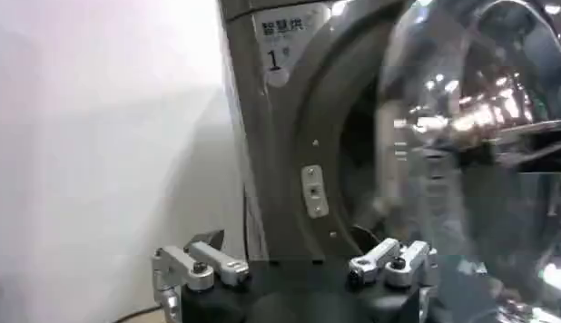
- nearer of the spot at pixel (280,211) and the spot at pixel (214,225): spot at pixel (280,211)
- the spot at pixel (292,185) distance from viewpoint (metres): 0.49
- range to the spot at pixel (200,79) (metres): 1.30
